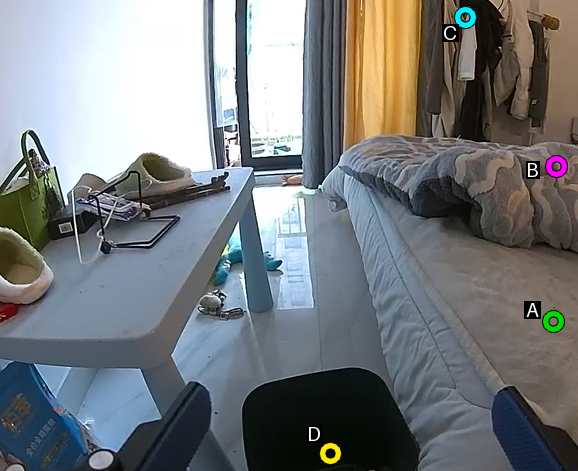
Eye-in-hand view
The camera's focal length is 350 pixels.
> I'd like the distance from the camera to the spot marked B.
0.521 metres
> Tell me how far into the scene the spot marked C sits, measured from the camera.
1.537 metres
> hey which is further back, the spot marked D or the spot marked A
The spot marked D
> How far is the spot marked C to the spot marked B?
1.565 metres
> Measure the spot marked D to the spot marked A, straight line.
0.484 metres
